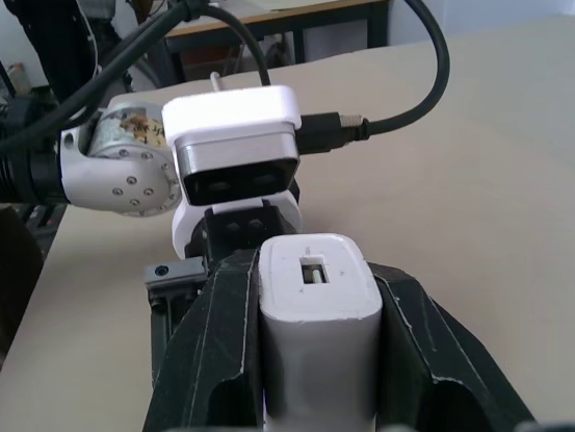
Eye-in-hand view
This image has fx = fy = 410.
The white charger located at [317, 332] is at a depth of 3 inches.
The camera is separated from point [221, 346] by 2 inches.
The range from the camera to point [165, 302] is 7 inches.
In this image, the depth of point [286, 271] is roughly 3 inches.
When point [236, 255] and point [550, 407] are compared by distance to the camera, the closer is point [236, 255].
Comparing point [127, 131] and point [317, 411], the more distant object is point [127, 131].
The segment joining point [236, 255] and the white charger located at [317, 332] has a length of 1 inch.
